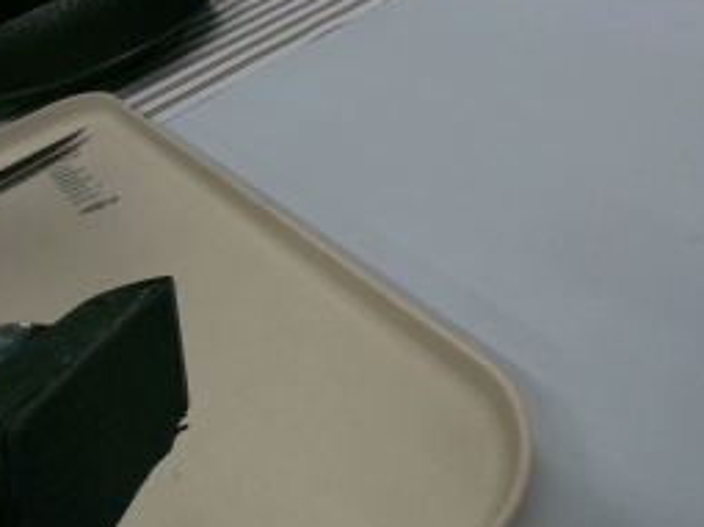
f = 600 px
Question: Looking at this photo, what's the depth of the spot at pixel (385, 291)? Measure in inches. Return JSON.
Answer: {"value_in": 7.9}

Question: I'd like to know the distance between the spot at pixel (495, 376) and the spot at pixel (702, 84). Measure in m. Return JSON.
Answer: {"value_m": 0.191}

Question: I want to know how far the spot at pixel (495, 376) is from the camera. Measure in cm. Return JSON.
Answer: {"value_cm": 16.6}

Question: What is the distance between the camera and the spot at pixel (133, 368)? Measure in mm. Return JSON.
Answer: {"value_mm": 79}

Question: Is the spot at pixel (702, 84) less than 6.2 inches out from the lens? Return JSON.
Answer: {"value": false}

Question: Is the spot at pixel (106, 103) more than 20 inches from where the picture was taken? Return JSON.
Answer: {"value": false}

